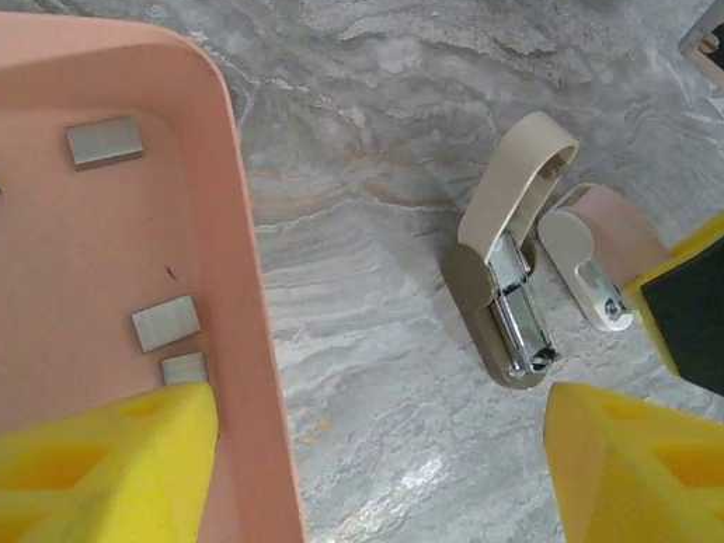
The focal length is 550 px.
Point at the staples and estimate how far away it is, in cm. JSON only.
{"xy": [104, 141], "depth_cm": 16.8}
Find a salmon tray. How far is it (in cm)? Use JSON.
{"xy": [243, 292], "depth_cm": 14.8}
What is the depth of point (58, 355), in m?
0.155
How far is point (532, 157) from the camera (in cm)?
16.6
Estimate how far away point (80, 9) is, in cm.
18.0
